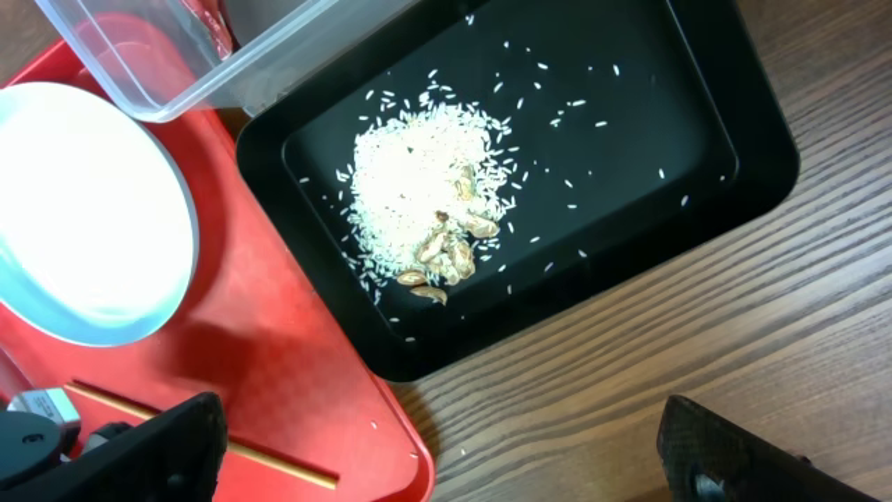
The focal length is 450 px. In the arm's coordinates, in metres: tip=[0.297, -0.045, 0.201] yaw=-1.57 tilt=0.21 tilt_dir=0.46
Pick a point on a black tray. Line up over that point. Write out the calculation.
Black tray: pixel (689, 110)
Spot straight below the gripper: (473, 228)
Gap right in the picture ≈ 0.126 m
Gap up in the picture ≈ 0.073 m
Picture right, in the arm's axes = (cos(yaw), sin(yaw)) = (cos(-1.57), sin(-1.57)) = (0.001, -1.000)
Picture up, in the arm's axes = (-sin(yaw), cos(yaw)) = (1.000, 0.001)
Move = gap right · picture right + gap up · picture up = 0.126 · (0.001, -1.000) + 0.073 · (1.000, 0.001) = (0.073, -0.126) m
New position = tip + move = (0.297, -0.045) + (0.073, -0.126) = (0.370, -0.171) m
Length of the move = √(0.073² + (-0.126)²) = 0.146 m
Lined up before the move (within 0.02 m)? 0.146 ≥ 0.02, so no
